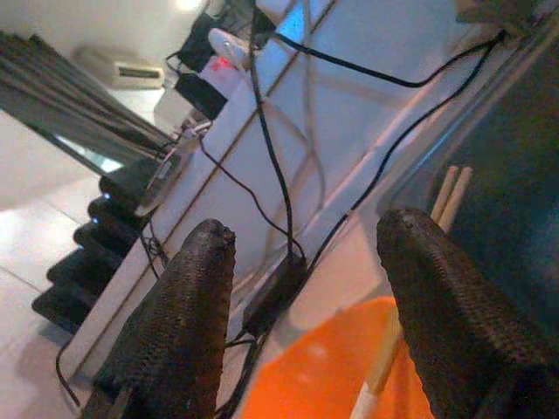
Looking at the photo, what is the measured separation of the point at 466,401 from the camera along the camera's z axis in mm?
61

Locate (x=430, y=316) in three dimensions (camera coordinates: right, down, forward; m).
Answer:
(0.030, 0.022, 0.074)

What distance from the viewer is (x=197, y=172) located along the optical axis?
0.50 m

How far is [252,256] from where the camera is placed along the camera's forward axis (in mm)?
554

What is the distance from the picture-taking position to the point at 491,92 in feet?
1.29

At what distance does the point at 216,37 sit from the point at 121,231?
36.4 cm

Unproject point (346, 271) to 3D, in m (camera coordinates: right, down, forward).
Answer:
(0.075, 0.072, 0.427)

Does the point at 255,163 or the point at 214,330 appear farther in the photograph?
the point at 255,163

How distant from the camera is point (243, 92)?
0.46 meters

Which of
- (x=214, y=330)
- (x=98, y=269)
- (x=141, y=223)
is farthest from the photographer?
(x=98, y=269)

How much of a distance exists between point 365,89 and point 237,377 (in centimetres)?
44.0

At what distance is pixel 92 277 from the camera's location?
0.66 metres

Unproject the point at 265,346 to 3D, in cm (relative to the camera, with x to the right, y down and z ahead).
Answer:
(-2.7, 18.9, 49.3)

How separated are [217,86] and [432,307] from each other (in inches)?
20.15

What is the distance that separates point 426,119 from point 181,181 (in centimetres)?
35.0

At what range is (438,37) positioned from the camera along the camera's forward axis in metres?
0.44

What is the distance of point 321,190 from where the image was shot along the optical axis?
1.724ft

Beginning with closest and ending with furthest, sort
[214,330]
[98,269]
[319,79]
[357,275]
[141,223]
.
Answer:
[214,330] < [357,275] < [319,79] < [141,223] < [98,269]

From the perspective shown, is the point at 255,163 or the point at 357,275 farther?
the point at 255,163

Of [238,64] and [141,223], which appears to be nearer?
[238,64]

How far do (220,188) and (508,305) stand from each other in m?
0.48

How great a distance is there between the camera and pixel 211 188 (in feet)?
1.71

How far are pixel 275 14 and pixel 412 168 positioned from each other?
0.818 feet
